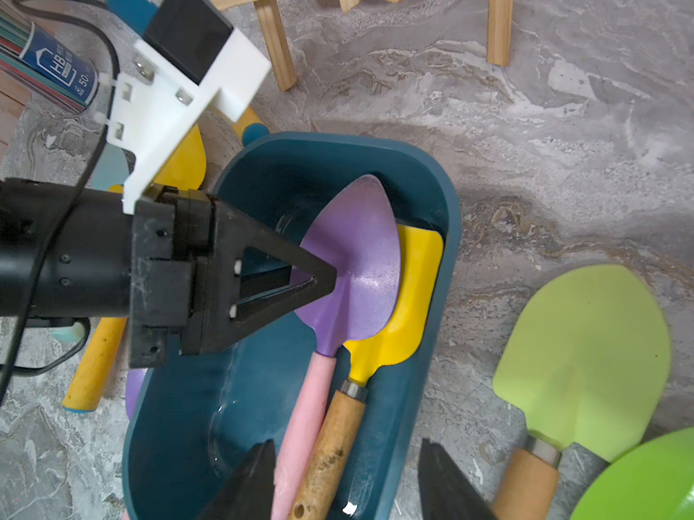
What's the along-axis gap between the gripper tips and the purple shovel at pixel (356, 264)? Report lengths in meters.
0.132m.
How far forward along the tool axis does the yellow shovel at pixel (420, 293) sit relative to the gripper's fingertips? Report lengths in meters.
0.114m.
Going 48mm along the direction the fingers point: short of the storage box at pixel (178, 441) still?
Yes.
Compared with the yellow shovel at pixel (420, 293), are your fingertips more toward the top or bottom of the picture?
Bottom.
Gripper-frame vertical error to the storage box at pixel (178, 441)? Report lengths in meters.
Down: 0.106m.
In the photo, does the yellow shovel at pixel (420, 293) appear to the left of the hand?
No.
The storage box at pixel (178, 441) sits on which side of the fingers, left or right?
Left.
